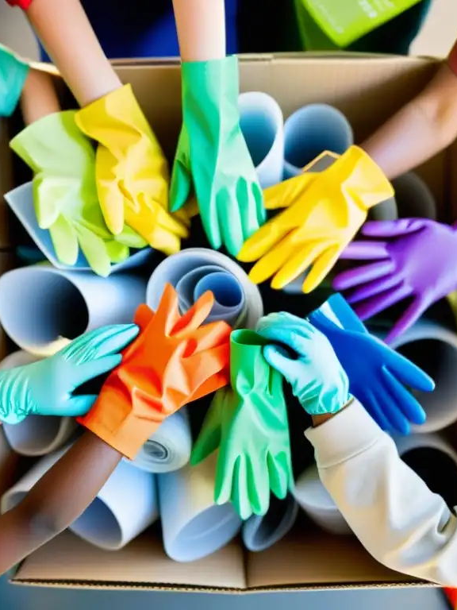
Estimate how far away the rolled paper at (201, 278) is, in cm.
65.1
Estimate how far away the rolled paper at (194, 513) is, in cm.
70.7
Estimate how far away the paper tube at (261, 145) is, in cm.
68.5
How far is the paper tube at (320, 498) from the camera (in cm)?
70.8
